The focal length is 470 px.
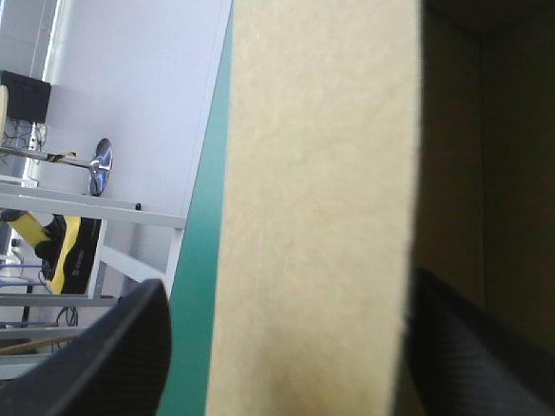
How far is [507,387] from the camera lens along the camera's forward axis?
0.230 feet

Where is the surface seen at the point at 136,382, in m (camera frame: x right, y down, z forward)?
(-0.028, 0.035, 0.097)

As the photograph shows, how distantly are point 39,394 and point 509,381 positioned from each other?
69 mm

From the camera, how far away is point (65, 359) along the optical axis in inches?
3.29

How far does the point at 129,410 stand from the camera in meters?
0.094

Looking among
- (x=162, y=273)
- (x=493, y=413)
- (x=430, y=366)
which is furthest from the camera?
(x=162, y=273)

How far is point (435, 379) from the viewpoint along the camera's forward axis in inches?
3.89

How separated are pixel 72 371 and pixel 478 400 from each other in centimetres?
6.6

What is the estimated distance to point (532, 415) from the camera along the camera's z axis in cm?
6.3

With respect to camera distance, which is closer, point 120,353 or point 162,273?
point 120,353

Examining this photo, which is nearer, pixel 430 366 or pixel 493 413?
pixel 493 413

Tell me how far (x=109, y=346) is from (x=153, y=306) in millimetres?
20

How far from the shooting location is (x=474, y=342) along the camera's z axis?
0.272 ft

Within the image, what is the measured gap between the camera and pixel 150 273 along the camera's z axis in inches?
68.12

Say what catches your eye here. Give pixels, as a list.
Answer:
- box [310, 122]

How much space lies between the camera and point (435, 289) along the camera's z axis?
104mm

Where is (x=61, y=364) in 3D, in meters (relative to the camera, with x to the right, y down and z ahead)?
(-0.036, 0.026, 0.082)
